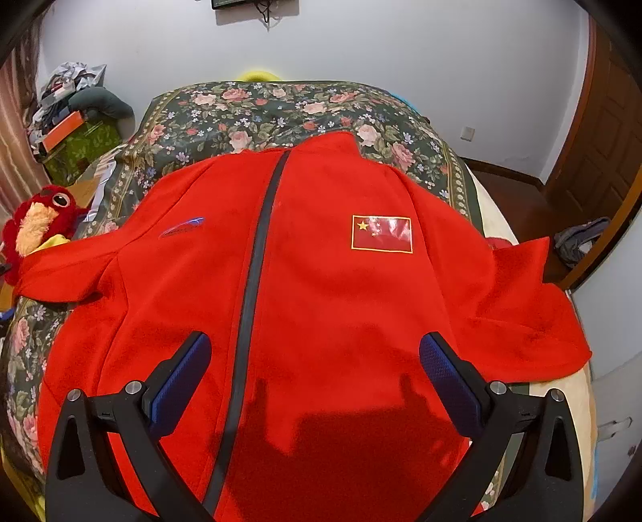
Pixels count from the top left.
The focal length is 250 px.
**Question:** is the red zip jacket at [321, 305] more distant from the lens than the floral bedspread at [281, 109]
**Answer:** nope

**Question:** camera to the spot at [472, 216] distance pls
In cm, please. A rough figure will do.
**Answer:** 34

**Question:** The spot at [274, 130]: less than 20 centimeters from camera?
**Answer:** nope

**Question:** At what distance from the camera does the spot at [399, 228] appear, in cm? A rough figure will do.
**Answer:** 23

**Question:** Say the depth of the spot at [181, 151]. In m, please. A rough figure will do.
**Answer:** 0.39

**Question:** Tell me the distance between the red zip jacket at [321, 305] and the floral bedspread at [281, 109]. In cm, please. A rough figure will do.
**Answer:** 47

